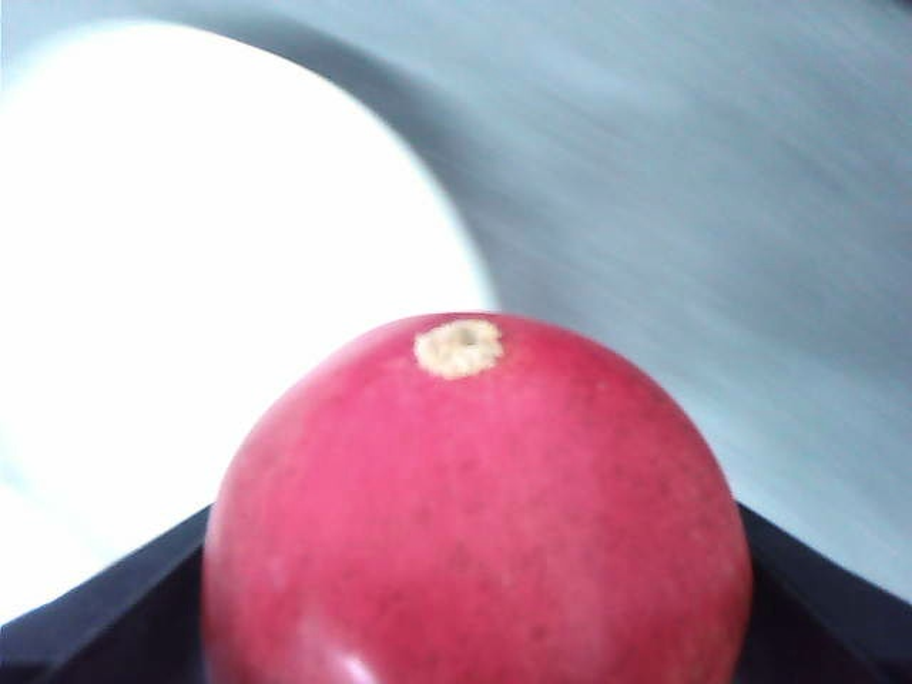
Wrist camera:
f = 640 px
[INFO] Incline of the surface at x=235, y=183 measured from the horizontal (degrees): 20
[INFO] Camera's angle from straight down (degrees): 21
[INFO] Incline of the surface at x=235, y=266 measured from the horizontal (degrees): 0
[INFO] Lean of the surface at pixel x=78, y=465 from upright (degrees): 69
